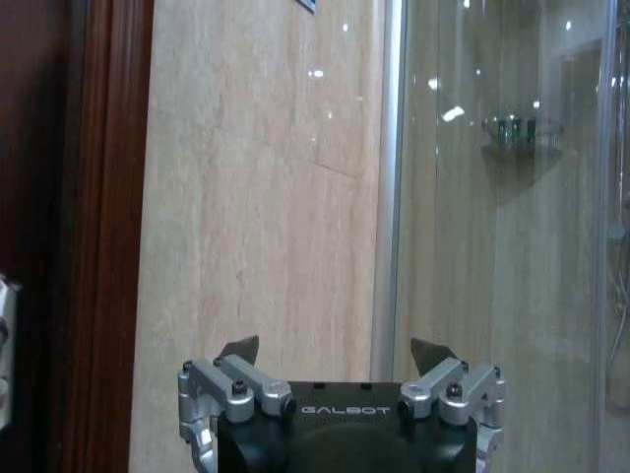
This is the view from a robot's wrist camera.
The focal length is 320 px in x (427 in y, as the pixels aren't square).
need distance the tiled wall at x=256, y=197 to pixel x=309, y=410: ~40 centimeters
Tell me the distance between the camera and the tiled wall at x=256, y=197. It's 50 centimeters away.
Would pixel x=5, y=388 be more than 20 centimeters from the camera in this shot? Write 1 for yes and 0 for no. 1
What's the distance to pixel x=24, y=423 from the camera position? Close to 38 centimeters.
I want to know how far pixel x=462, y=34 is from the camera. The camera is 66 centimeters from pixel x=462, y=34.
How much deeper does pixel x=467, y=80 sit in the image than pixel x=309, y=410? By about 52 centimeters.
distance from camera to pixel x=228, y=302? It's about 47 centimeters away.
